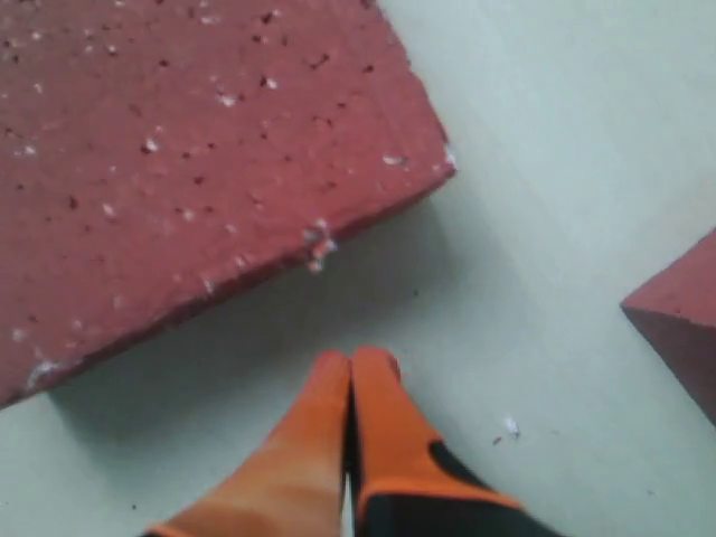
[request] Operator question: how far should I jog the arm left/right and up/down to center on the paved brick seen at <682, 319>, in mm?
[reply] You'd go 71 mm right and 14 mm up.
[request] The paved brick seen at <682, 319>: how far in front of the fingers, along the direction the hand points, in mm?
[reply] 5 mm forward.
